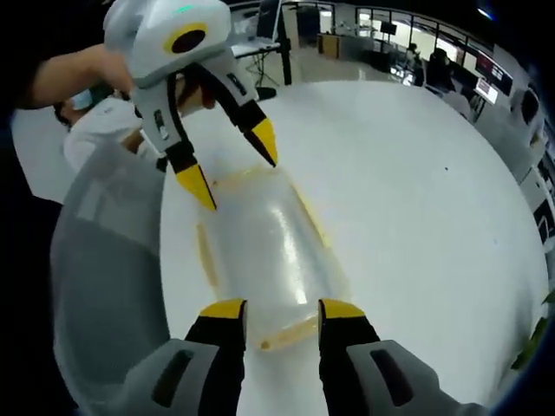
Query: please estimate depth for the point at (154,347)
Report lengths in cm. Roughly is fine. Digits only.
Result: 16
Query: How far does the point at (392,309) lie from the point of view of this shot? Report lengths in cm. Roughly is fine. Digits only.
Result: 18
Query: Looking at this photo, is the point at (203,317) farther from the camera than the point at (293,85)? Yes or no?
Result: No.
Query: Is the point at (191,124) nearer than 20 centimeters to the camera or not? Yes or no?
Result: No.
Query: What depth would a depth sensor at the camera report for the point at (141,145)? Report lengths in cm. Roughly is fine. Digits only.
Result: 58
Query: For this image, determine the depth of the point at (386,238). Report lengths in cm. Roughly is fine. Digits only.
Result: 22
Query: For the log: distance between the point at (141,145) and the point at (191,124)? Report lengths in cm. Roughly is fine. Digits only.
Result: 36
